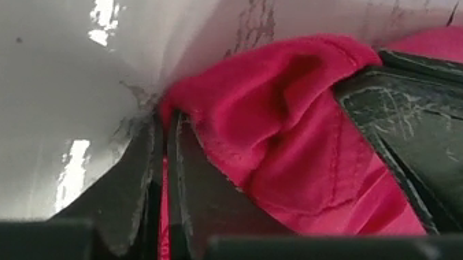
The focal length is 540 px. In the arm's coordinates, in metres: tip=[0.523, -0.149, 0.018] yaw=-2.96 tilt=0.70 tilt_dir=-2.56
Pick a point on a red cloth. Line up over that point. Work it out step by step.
Red cloth: pixel (270, 123)
Spot straight below the gripper: (157, 116)
Error right in the image: about 0.027 m
Error up in the image: about -0.004 m
Image right, in the arm's axes = (cos(yaw), sin(yaw)) = (cos(-2.96), sin(-2.96)) = (-0.984, -0.181)
Image up, in the arm's axes = (-sin(yaw), cos(yaw)) = (0.181, -0.984)
Move = error right * image right + error up * image up = 0.027 * (-0.984, -0.181) + (-0.004) * (0.181, -0.984) = (-0.027, -0.001) m
Target = tip + move = (0.523, -0.149) + (-0.027, -0.001) = (0.496, -0.150) m
Length of the move = sqrt((-0.027)^2 + (-0.001)^2) = 0.027 m
Lined up before moving (within 0.02 m)? 0.027 >= 0.02, so no
